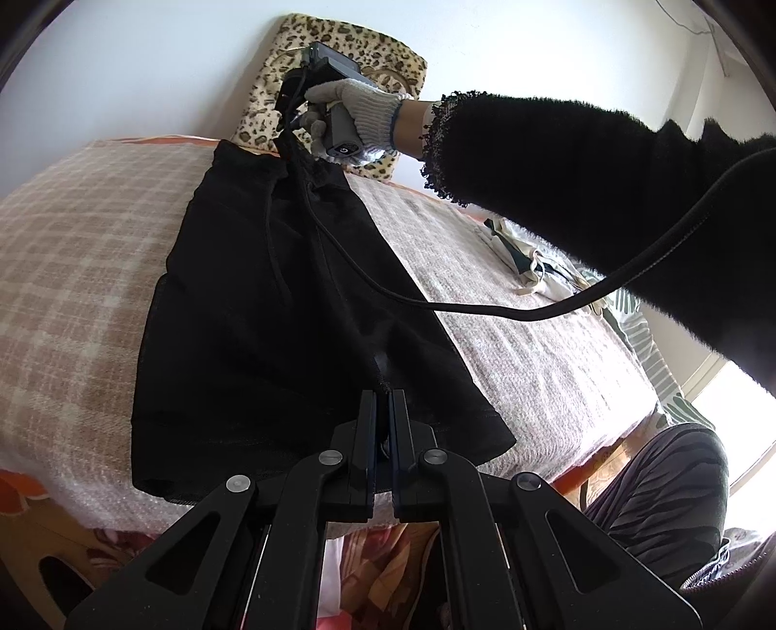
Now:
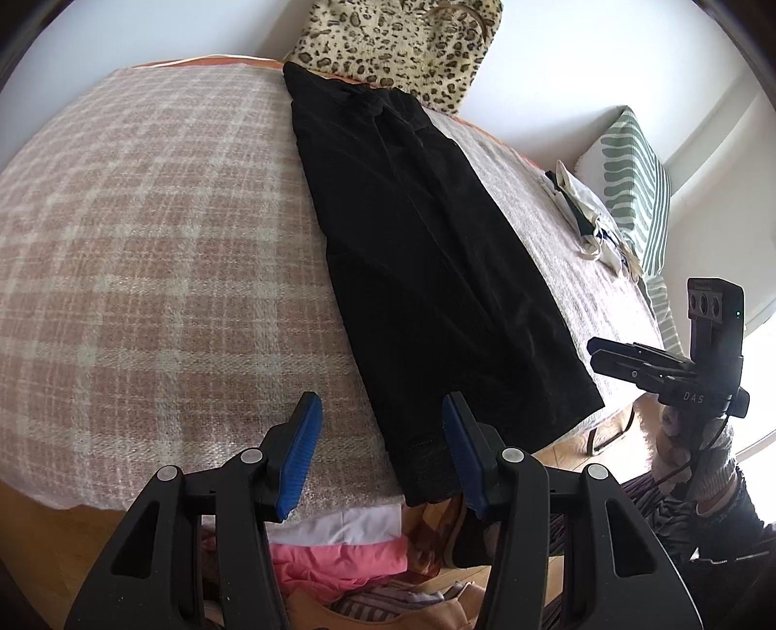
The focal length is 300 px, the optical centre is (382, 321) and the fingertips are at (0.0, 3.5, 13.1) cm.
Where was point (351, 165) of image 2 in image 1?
[224, 215]
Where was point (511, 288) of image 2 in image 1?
[371, 309]
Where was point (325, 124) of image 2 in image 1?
[219, 185]
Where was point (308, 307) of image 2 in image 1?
[134, 315]
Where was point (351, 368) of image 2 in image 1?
[136, 361]
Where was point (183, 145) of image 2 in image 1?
[109, 204]
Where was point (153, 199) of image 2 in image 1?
[72, 240]
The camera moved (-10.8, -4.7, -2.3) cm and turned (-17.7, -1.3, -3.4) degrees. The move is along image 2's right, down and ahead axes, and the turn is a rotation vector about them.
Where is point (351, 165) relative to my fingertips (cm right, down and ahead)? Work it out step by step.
Match in image 1: (224, 215)
Lens distortion: too large to triangulate
Estimated depth ≈ 22.2 cm
Right of the camera ≈ -2.5 cm
Down from the camera ≈ -12.9 cm
Offset = (right, down, depth) − fingertips = (-2.5, -12.9, 22.2) − (0.0, 3.5, 13.1) = (-2.5, -16.4, 9.1) cm
Is that point where the fingertips would close? no
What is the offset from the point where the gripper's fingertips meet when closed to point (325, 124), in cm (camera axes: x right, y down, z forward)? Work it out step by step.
Match in image 1: (219, 185)
Lens distortion: too large to triangulate
Estimated depth ≈ 24.5 cm
Right of the camera ≈ -5.6 cm
Down from the camera ≈ -19.4 cm
Offset = (right, down, depth) − fingertips = (-5.6, -19.4, 24.5) − (0.0, 3.5, 13.1) = (-5.6, -22.9, 11.4) cm
Is that point where the fingertips would close? no
